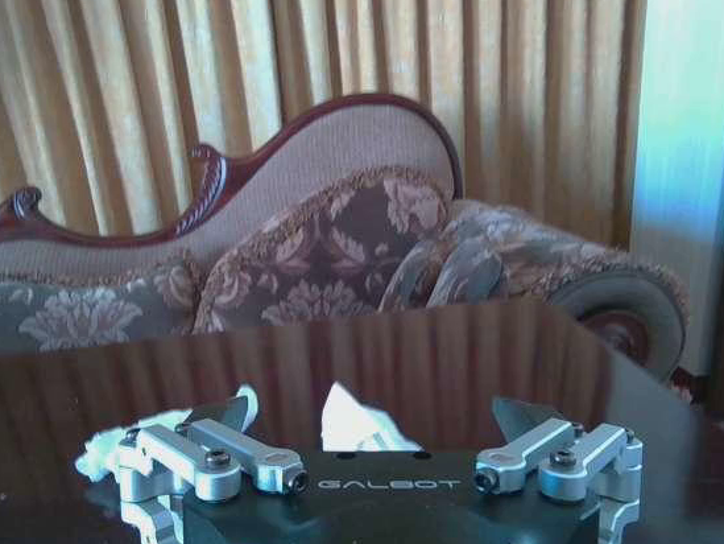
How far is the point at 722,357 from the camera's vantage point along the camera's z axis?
5.248 ft

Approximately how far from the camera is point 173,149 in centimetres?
207.9

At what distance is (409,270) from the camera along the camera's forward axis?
1.20 meters

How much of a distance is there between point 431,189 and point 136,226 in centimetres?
132.6

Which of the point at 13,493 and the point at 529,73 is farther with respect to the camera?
the point at 529,73

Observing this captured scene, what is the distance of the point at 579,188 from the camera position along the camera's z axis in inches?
93.47

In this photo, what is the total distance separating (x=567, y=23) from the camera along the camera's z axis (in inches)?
86.29

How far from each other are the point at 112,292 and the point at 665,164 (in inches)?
71.52

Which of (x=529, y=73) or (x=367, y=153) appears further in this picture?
(x=529, y=73)

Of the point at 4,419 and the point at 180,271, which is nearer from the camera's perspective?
the point at 4,419

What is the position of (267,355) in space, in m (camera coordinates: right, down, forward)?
(-0.086, 0.076, 0.465)

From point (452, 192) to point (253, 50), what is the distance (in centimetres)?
97.6

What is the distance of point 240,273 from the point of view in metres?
1.41

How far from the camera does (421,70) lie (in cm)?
217.3

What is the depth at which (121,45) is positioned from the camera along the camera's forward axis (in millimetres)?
1955

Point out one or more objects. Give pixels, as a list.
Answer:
- white scrap (359,423)

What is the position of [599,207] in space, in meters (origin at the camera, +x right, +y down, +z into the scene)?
(1.082, -0.291, 2.387)

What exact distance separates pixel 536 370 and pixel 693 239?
1581 mm
